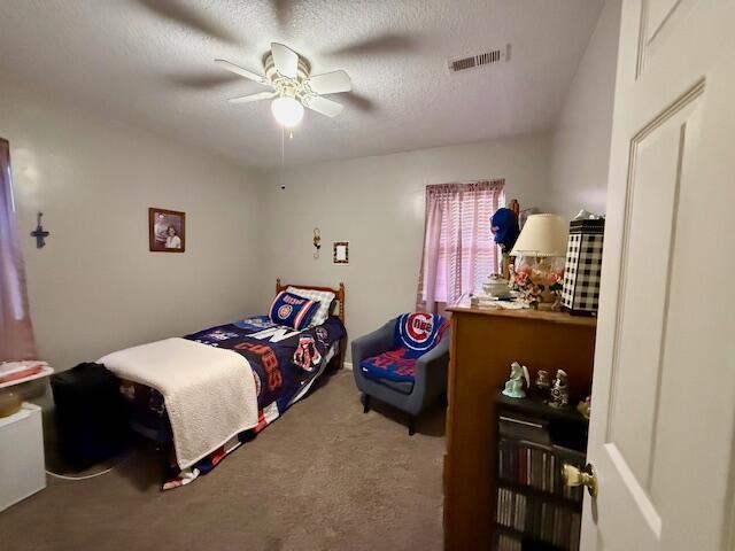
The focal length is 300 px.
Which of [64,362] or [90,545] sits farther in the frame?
[64,362]

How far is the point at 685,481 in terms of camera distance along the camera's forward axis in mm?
376

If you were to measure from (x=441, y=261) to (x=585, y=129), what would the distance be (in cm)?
163

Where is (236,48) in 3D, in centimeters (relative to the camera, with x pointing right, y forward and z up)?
(-70, 160, 120)

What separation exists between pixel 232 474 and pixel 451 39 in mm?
2773

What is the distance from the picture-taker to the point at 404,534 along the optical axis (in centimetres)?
152

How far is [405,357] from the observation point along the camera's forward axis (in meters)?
2.76

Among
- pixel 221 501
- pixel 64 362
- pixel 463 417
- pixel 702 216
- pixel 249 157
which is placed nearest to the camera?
pixel 702 216

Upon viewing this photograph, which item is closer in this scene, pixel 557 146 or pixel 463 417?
pixel 463 417

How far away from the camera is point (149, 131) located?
272 cm

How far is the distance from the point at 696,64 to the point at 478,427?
4.10ft

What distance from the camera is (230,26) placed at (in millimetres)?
1448

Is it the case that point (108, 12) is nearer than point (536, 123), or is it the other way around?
point (108, 12)

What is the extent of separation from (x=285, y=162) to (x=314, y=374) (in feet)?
8.10

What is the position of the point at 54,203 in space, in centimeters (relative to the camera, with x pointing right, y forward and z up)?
(-227, 219, 52)

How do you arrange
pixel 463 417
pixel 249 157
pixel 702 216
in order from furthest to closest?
pixel 249 157 → pixel 463 417 → pixel 702 216

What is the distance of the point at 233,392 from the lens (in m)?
2.10

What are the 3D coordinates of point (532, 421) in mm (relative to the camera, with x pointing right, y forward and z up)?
(598, 1093, -531)

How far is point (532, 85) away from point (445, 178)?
1.16 metres

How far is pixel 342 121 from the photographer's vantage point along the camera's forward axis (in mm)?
2475

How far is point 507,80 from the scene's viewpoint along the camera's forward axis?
73.6 inches

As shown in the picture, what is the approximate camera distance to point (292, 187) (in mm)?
3803

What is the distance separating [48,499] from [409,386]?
2199 mm
